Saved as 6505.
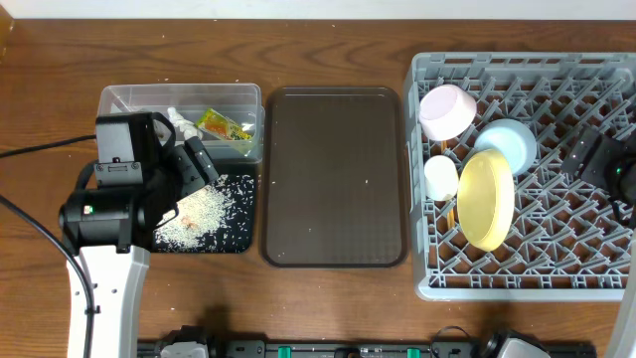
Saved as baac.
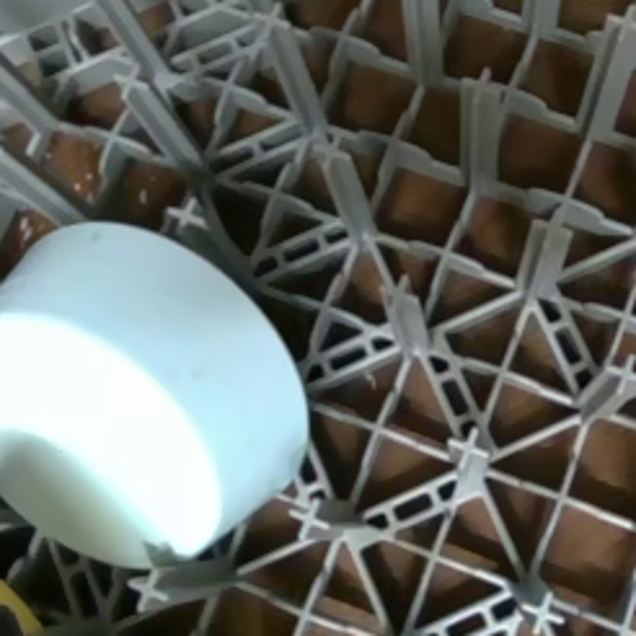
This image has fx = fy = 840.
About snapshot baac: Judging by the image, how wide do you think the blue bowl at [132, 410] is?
approximately 101 millimetres
